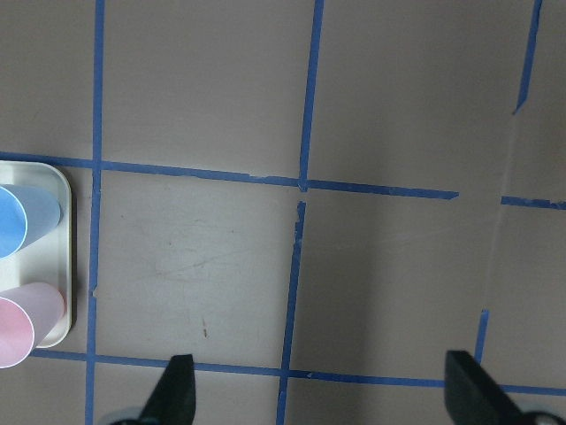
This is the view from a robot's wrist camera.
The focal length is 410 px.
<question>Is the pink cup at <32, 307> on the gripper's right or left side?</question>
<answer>left</answer>
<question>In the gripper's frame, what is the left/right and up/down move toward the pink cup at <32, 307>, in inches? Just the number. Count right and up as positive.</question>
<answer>(-11.0, -2.8)</answer>
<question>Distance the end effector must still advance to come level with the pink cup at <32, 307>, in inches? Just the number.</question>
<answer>10.3</answer>
